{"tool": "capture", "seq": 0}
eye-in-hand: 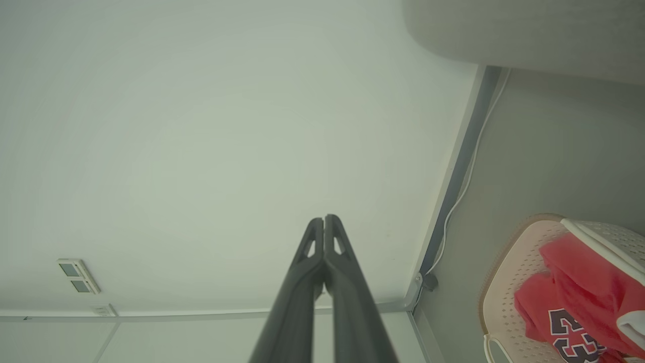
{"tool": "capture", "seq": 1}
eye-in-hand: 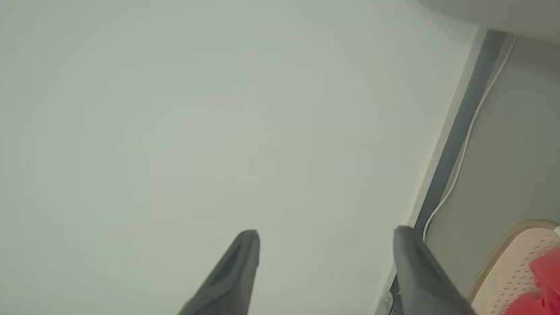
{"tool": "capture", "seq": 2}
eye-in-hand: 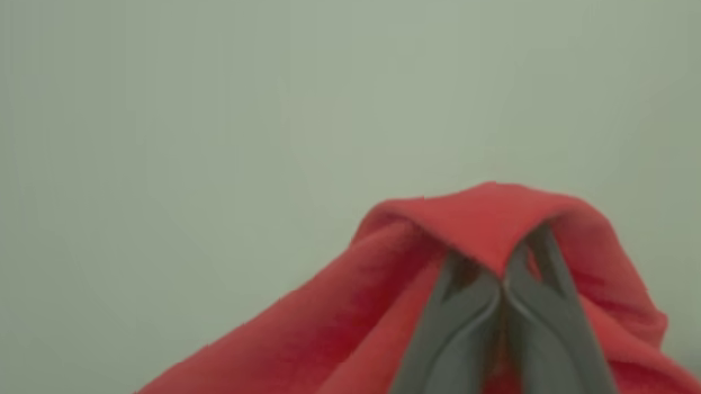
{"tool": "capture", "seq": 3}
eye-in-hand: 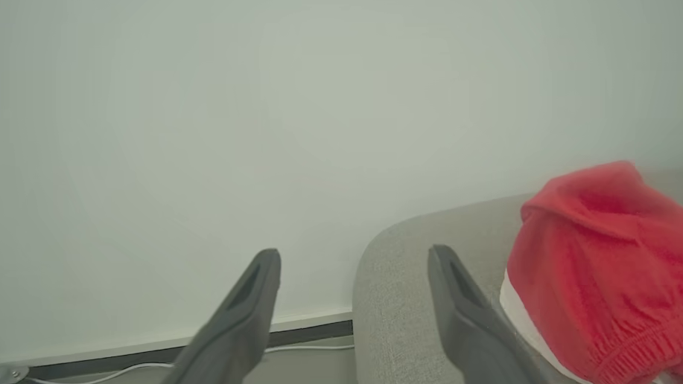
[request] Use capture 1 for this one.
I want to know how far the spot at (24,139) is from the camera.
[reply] It's about 707 millimetres away.
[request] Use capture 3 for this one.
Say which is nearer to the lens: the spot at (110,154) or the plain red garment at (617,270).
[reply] Should be the plain red garment at (617,270).
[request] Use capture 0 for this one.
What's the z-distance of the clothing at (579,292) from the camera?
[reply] Estimated at 358 millimetres.
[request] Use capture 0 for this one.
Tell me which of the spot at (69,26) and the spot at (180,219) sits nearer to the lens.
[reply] Should be the spot at (69,26).
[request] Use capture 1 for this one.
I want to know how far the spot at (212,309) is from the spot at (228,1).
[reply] About 643 millimetres, straight-line.
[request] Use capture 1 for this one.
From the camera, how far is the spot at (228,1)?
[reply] 642 millimetres or so.
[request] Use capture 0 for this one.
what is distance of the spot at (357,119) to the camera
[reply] Close to 689 millimetres.
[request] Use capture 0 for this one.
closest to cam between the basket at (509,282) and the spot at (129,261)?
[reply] Going with the basket at (509,282).
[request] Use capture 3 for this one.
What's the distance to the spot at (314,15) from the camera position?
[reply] It's 535 millimetres away.
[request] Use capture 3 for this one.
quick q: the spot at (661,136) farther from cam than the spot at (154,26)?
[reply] yes
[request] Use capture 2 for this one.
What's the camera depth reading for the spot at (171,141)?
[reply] Estimated at 579 millimetres.
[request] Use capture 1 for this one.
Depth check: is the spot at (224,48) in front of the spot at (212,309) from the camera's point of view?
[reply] no
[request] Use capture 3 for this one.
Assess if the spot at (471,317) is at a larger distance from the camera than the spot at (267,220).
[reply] no
